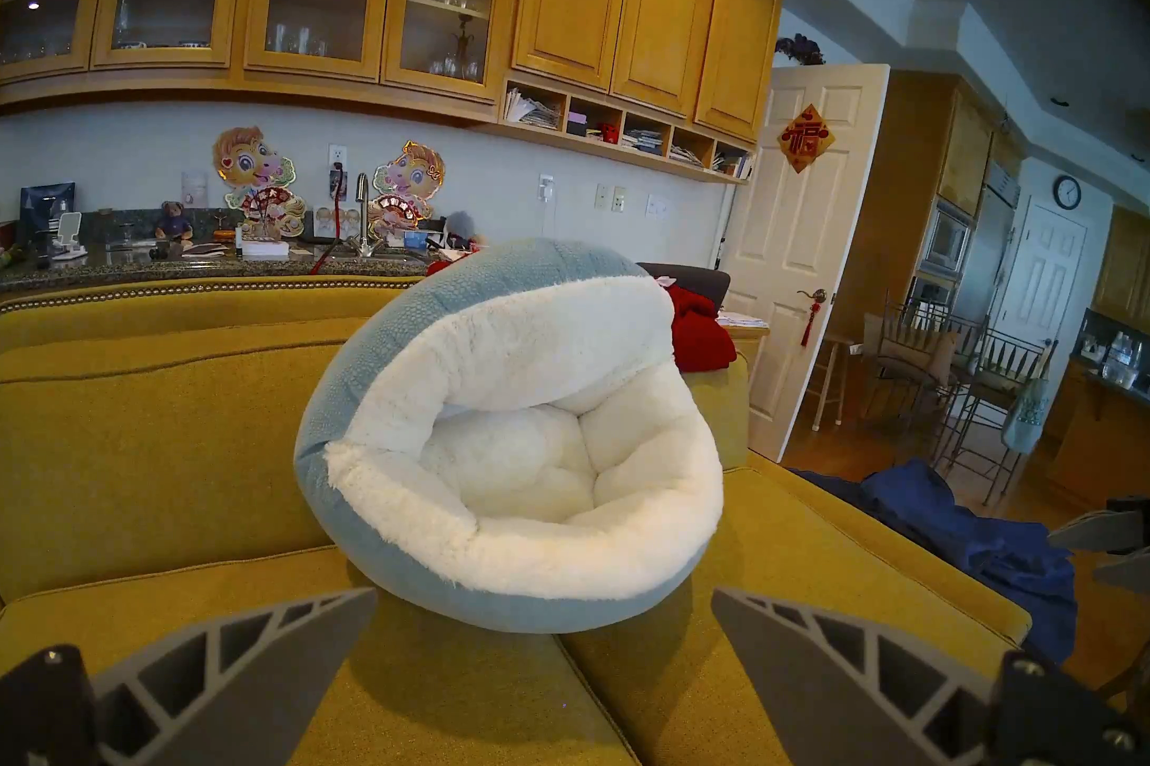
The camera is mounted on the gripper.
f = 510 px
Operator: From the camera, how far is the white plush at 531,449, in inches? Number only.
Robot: 25.0
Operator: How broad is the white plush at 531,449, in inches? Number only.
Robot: 9.6
